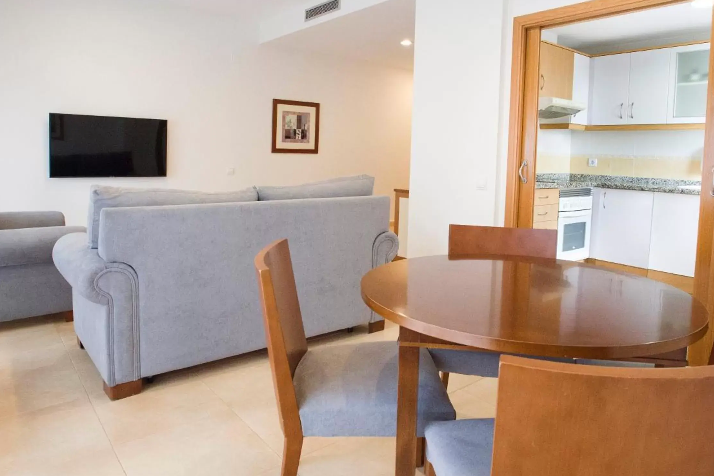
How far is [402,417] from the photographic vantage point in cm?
132

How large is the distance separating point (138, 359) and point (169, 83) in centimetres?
391

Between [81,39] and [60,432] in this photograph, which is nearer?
[60,432]

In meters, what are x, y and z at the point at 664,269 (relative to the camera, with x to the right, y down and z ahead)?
(2.56, 0.26, 4.29)

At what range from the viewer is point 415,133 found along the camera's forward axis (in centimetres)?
407

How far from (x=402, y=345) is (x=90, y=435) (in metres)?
1.56

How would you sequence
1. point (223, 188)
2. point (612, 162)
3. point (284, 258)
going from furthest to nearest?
point (223, 188), point (612, 162), point (284, 258)

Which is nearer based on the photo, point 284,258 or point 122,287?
point 284,258

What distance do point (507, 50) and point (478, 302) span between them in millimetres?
2594

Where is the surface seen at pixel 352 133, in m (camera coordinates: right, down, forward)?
(-0.05, -1.39, 7.04)

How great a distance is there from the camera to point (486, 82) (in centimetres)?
351

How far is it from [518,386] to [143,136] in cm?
548

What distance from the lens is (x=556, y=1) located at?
122 inches

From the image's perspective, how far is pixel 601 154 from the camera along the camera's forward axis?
16.4 feet

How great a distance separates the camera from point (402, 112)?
24.8 ft

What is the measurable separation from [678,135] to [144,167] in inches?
200

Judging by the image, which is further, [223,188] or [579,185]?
[223,188]

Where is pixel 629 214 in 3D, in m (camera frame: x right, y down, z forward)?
(2.45, -0.22, 4.64)

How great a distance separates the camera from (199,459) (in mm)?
2004

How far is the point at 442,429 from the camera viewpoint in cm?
121

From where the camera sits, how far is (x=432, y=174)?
12.9 feet

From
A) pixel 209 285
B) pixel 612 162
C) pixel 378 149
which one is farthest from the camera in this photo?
pixel 378 149

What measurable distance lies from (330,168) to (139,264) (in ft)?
15.2
